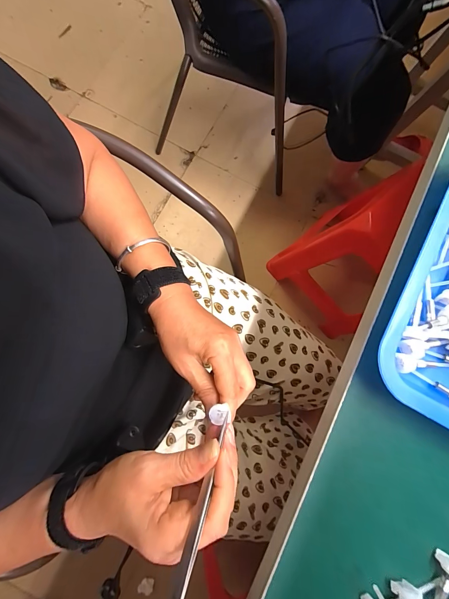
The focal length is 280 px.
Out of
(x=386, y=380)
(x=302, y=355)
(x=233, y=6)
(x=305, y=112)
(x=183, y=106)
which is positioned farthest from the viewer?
(x=183, y=106)

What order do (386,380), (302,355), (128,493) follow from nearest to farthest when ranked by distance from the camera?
(128,493), (386,380), (302,355)

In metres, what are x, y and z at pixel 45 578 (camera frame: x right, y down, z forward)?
(-0.534, 0.818, 0.837)

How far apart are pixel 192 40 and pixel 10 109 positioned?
720 millimetres

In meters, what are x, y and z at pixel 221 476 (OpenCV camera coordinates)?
(-0.003, 0.123, 0.202)

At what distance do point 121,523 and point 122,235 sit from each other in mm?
247

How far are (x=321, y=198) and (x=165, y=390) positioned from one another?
3.241 ft

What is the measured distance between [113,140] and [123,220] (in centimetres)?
13.7

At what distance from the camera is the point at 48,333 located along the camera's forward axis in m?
0.216

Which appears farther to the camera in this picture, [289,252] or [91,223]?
[289,252]

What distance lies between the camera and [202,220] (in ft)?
3.310

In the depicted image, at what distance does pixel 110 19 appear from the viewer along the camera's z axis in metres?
1.203

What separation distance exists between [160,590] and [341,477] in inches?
42.88

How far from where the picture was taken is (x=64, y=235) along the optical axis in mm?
245

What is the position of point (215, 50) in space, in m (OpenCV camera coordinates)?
(-0.028, -0.680, 0.706)

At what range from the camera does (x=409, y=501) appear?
0.265 metres

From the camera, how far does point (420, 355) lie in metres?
0.255

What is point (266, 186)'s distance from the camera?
1073mm

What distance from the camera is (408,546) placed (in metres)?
0.260

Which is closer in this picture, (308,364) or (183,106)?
(308,364)

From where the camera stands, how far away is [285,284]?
99.6 centimetres

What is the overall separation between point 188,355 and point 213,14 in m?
0.857

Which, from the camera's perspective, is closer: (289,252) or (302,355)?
(302,355)
